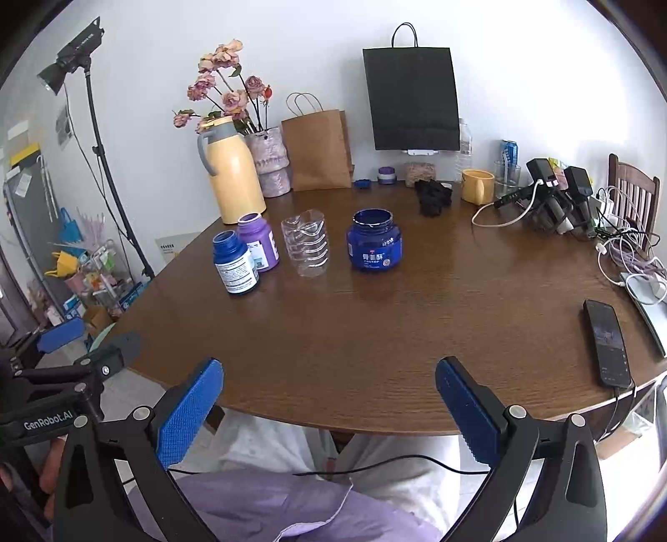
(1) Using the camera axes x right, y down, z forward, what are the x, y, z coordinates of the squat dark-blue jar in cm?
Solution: (6.4, -5.8, 36.9)
